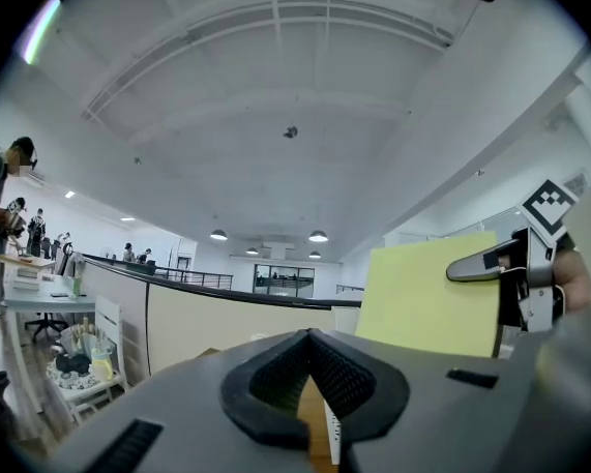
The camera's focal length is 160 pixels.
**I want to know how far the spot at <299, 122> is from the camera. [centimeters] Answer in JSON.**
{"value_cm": 227.1}

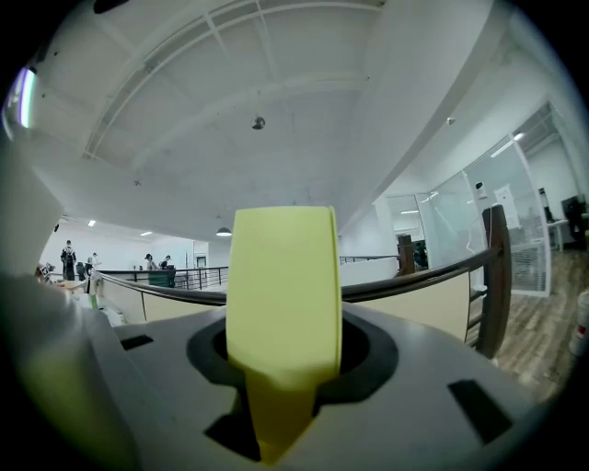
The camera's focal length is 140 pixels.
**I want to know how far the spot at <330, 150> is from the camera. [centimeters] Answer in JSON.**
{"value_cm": 291.5}

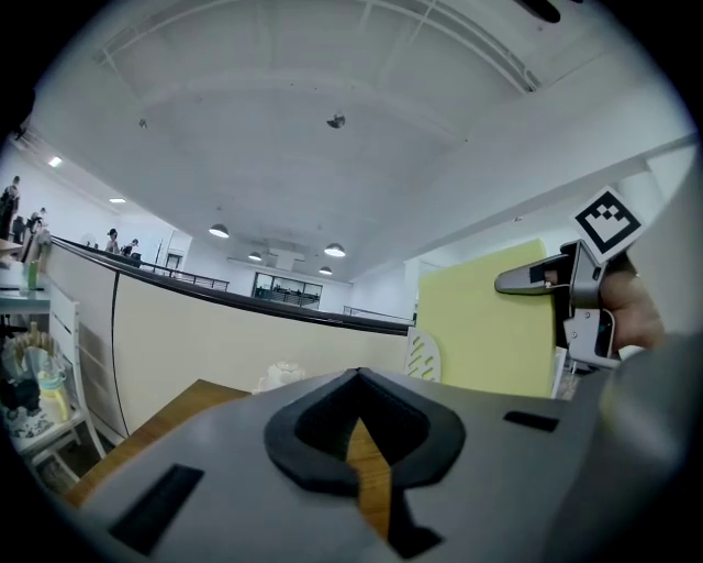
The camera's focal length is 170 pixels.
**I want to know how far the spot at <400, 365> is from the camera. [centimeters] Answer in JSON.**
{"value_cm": 52.2}

